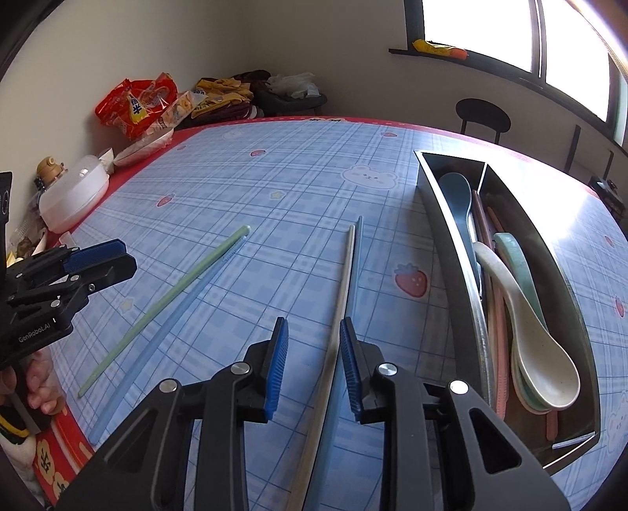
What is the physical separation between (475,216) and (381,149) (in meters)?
0.19

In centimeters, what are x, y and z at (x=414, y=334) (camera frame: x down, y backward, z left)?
(4.5, -13.4, -6.3)

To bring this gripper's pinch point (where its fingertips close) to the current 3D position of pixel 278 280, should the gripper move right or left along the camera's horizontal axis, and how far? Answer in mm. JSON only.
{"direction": "left", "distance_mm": 26}

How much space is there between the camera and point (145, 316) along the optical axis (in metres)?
0.16

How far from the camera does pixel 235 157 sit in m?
0.35

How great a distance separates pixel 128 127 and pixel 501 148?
962mm

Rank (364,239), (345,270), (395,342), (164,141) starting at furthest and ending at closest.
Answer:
(164,141) > (364,239) > (345,270) > (395,342)

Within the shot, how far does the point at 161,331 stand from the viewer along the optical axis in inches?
5.95

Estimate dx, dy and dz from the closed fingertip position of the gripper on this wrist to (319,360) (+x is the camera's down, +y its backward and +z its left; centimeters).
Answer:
(2.0, -0.2, -0.3)

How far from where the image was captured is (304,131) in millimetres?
408

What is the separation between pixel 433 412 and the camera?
5.9 centimetres

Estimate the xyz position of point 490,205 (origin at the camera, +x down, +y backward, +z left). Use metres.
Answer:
(-0.060, -0.205, -0.192)

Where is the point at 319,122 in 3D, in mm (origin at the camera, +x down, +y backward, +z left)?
(-290, -444, -14)

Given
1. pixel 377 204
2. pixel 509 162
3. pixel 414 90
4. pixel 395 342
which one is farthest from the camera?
pixel 414 90

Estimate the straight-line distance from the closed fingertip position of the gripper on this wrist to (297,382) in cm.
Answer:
3.3

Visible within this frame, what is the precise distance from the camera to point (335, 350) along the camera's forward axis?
0.13 m

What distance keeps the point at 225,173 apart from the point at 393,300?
28.3 cm

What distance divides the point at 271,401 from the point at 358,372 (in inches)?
1.26

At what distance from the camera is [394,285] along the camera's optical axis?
6.33 inches

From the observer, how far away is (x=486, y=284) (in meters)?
0.14

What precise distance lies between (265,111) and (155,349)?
1.00 meters

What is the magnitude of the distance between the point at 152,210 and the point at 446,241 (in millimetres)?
343

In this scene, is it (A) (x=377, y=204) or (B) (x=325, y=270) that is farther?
(A) (x=377, y=204)

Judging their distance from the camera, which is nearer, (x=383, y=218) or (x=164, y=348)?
(x=164, y=348)

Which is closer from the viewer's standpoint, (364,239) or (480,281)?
(480,281)

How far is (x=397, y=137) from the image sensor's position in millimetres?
355

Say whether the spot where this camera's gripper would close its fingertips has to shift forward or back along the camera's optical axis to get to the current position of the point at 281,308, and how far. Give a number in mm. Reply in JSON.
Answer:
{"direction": "forward", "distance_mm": 29}
